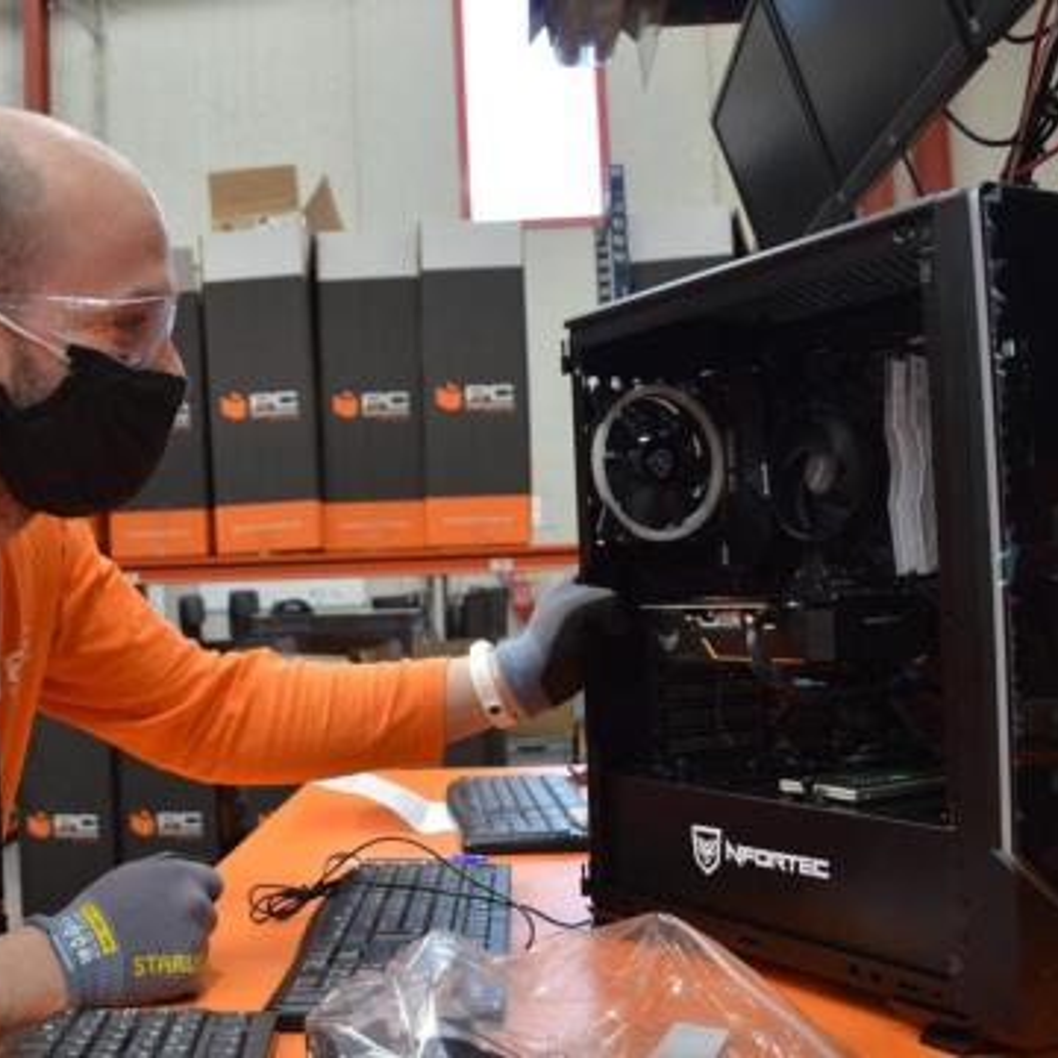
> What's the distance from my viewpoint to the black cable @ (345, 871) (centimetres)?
99.1 cm
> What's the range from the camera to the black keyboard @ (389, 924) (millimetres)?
861 mm
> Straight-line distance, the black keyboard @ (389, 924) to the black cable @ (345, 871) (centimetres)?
13.4 cm
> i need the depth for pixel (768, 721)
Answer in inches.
34.1 in
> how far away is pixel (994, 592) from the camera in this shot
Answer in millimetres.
638 mm
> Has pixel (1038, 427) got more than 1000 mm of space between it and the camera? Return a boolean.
False
